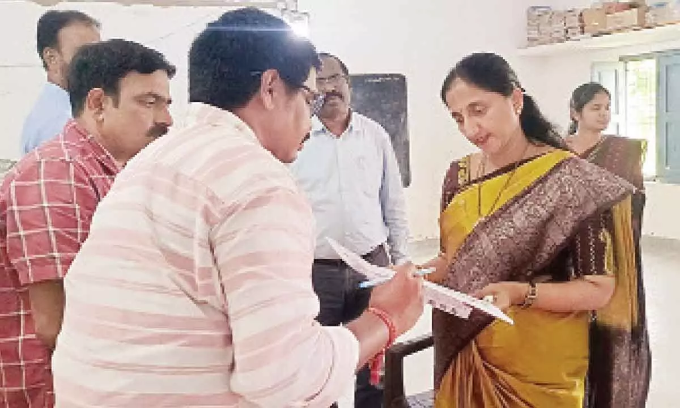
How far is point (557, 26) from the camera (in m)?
6.64
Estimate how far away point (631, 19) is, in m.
5.81
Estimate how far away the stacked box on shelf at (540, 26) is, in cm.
683.6
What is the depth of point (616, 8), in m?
6.05
